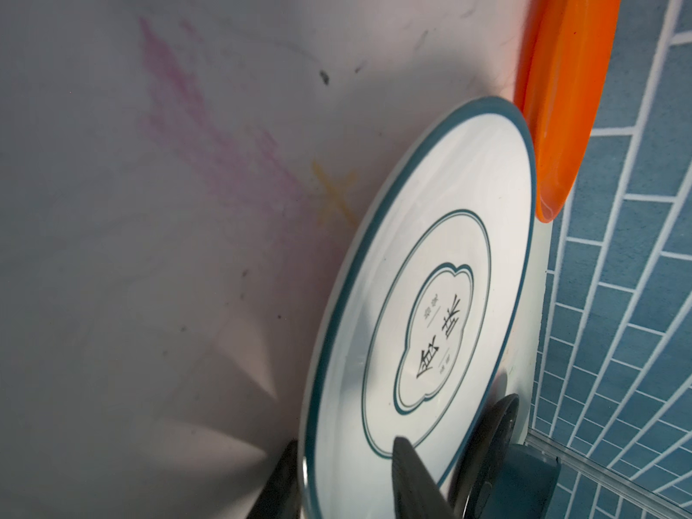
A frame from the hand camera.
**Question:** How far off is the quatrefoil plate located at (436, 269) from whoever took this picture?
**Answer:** About 12.7 centimeters from the camera.

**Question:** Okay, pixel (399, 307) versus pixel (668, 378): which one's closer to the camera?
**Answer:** Pixel (399, 307) is nearer the lens.

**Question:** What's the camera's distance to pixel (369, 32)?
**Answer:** Depth: 8.1 centimeters.

